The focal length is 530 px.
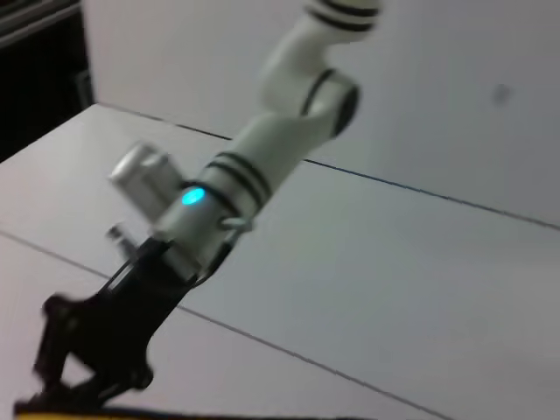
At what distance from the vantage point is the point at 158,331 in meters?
0.638

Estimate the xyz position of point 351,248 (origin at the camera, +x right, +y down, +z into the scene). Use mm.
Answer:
(106, 50, 733)

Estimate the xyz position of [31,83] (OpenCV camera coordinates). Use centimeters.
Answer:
(-79.5, -42.4, 176.9)

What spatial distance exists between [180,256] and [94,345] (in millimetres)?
92

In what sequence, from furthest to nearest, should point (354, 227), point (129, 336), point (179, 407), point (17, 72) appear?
point (17, 72) > point (354, 227) > point (179, 407) > point (129, 336)

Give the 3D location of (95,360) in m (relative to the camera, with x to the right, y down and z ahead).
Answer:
(-0.137, 0.113, 0.412)

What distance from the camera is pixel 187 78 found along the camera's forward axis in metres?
0.914

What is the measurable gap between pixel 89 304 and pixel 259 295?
0.293 metres

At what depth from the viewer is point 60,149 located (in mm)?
908

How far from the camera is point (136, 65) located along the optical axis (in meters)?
0.954

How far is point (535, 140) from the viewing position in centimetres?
71.4

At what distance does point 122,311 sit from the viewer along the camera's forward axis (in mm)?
414

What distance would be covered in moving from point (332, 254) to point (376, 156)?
0.636 feet

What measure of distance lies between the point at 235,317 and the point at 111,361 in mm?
248

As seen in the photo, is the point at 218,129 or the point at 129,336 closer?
the point at 129,336

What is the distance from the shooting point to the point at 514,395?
57.3 cm

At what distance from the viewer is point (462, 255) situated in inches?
28.46

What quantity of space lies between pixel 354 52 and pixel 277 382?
1.522ft

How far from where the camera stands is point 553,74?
0.665 meters

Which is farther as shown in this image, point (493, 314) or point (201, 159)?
point (201, 159)

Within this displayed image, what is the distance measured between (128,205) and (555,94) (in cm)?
60.1

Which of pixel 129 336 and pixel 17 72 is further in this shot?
pixel 17 72

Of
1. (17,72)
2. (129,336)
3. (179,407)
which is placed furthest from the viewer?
(17,72)
